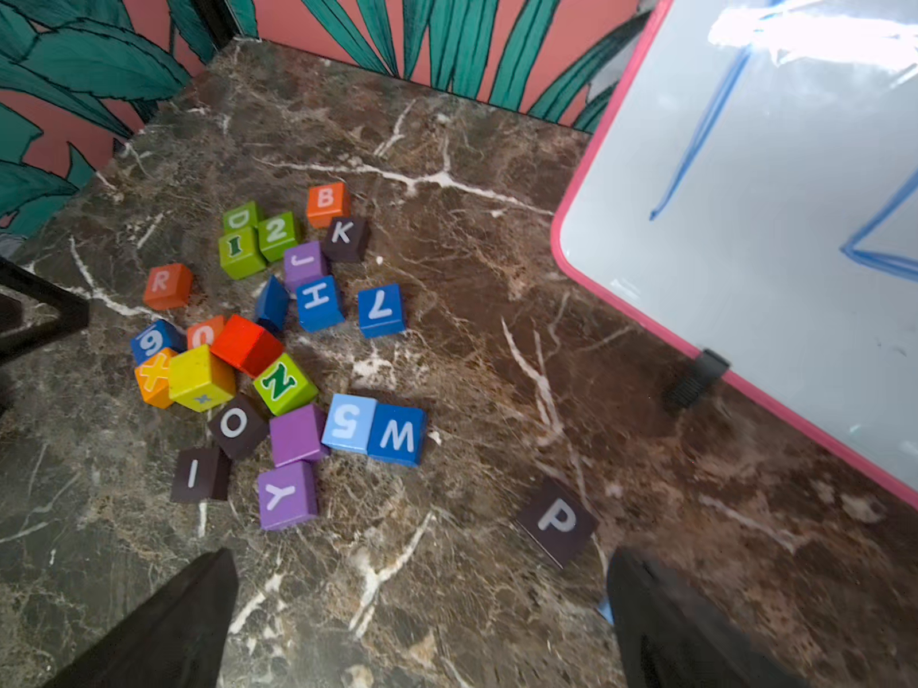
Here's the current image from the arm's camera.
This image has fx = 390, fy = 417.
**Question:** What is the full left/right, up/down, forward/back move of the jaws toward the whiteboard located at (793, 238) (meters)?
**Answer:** right by 0.160; up by 0.056; forward by 0.106

